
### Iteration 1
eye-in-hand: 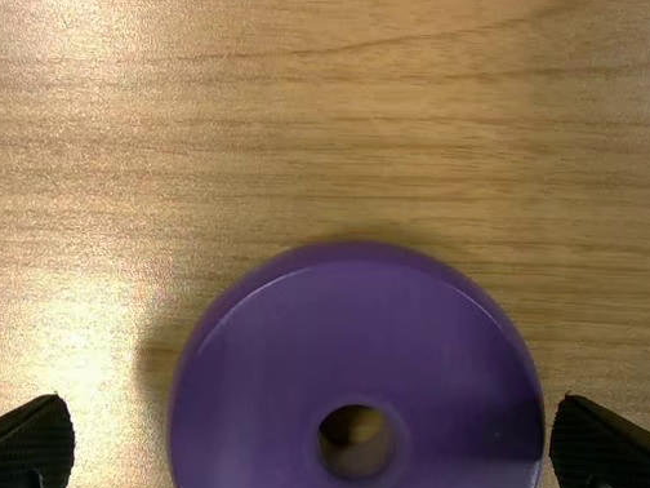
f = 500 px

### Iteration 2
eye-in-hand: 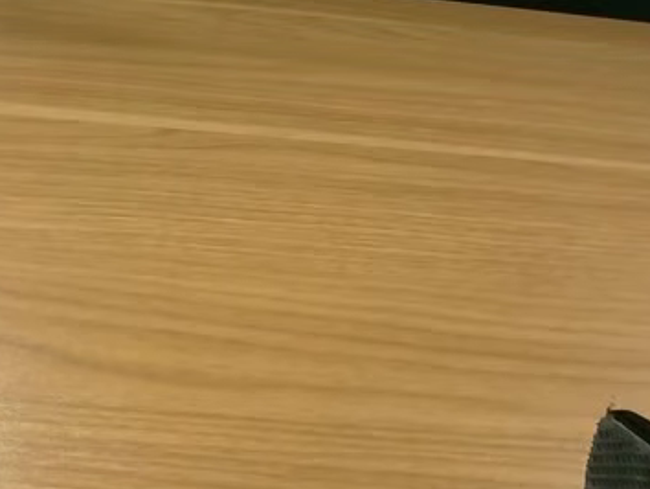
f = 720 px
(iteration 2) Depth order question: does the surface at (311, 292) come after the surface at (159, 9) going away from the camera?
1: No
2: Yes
1
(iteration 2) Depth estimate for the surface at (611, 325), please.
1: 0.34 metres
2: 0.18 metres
1
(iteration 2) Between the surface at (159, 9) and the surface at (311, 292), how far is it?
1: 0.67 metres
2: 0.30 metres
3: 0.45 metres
2
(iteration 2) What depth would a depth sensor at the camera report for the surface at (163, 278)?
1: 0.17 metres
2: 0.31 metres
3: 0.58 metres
2
